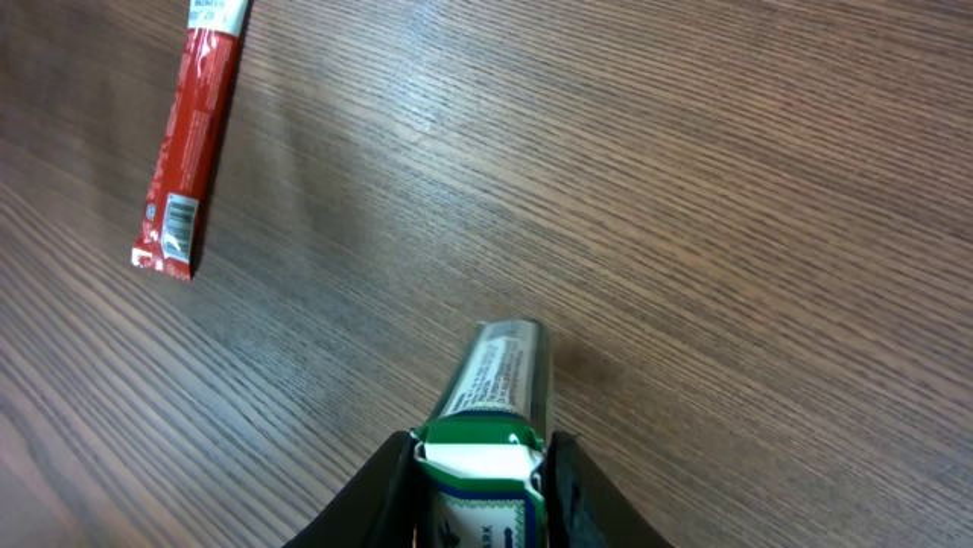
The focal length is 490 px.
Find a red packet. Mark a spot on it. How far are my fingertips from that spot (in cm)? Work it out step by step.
Where the fingertips would meet: pixel (480, 454), depth ≈ 9.5 cm
Red packet: pixel (167, 244), depth ≈ 24.6 cm
Forward = object depth - fingertip depth = 24.6 - 9.5 = 15.1 cm
Right of the fingertips ≈ -15.8 cm
Down from the fingertips ≈ -4.9 cm
Distance = √(forward² + right² + down²) = √(15.1² + (-15.8)² + (-4.9)²) = 22.4 cm
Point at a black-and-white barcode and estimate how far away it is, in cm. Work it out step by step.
Location: (180, 206)
Opposite edges: (173, 257), (183, 197)
Size in pixels = √((183 - 173)² + (257 - 197)²) = 61 px
Actual size ≈ 3.1 cm
Distance = focal length · actual size / size in pixels = 490 · 3.1 / 61 = 24.9 cm
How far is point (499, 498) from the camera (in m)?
0.08
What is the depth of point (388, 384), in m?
0.21
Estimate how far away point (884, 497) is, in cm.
15.6
